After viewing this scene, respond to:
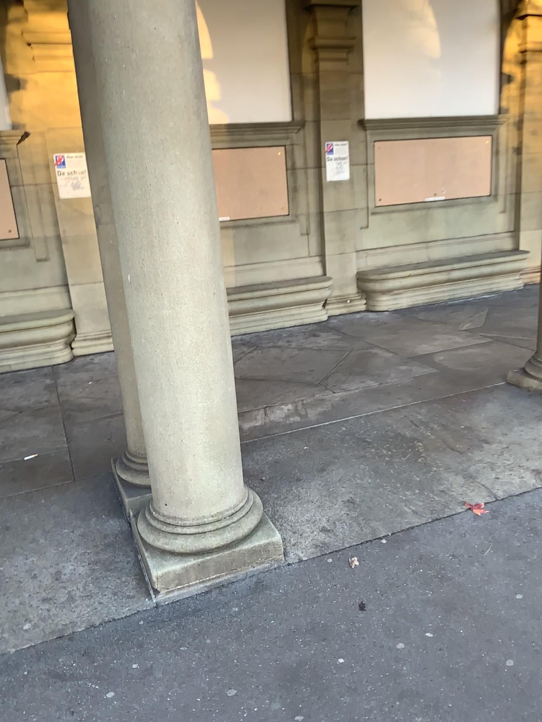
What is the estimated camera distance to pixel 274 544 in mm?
2602

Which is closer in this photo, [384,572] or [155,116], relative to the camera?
[155,116]

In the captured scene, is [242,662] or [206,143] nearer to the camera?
[242,662]

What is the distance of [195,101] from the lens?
85.9 inches

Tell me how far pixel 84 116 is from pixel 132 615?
6.36ft

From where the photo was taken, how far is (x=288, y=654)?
82.4 inches

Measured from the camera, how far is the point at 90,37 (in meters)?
2.14

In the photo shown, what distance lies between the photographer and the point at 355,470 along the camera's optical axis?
3.35m

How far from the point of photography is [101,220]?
2506 millimetres

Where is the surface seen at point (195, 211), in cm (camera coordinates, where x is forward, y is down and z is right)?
(225, -53, -28)

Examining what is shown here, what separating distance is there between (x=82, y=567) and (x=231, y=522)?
0.71 metres

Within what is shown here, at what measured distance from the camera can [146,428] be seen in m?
2.52

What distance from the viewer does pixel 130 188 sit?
219 centimetres

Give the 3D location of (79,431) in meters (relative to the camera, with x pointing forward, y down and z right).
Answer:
(4.12, 0.54, -1.32)

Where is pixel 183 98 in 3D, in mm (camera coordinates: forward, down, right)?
(2145, -913, -309)

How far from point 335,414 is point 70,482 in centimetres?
178

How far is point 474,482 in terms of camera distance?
3.14 m

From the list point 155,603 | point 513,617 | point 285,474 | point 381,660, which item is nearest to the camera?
point 381,660

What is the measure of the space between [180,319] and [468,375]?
9.99ft

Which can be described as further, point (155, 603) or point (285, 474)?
point (285, 474)

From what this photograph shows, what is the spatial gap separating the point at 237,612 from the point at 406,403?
232 centimetres

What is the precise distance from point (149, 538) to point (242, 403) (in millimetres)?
1987

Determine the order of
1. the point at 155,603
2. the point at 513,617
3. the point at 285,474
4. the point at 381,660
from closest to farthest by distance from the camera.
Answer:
the point at 381,660, the point at 513,617, the point at 155,603, the point at 285,474
